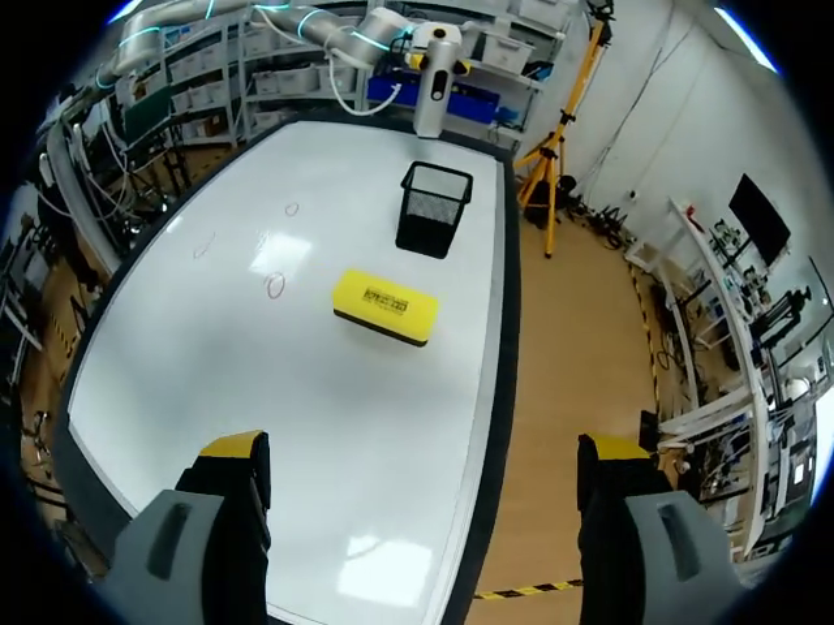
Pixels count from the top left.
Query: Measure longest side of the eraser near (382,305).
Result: approximately 11.0 centimetres
